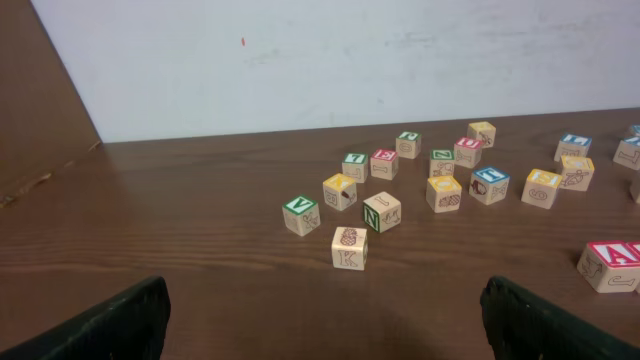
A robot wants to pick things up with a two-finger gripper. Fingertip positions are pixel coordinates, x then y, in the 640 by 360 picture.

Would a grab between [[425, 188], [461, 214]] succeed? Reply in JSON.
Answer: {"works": true}

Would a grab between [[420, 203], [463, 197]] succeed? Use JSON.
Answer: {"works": true}

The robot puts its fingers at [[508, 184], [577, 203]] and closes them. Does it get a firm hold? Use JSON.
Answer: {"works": true}

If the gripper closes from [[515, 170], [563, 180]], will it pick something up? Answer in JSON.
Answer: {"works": false, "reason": "misses"}

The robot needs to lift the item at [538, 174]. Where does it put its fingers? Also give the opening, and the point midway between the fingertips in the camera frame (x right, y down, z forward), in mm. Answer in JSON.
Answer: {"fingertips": [[515, 188], [566, 202]], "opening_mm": 52, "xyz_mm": [250, 17, 370]}

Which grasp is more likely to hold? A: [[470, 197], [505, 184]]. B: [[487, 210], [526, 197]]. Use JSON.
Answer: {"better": "A", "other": "slips"}

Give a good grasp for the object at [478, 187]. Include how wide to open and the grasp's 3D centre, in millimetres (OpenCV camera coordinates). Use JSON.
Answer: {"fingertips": [[468, 179], [507, 205]], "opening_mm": 61, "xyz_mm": [197, 14, 387]}

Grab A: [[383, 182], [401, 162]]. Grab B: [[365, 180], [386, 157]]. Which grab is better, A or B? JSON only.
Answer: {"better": "A", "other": "blocked"}

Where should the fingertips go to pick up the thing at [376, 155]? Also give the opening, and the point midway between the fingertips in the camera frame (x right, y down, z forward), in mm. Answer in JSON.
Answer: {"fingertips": [[380, 184], [400, 159]], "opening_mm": 71, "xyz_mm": [95, -12, 449]}

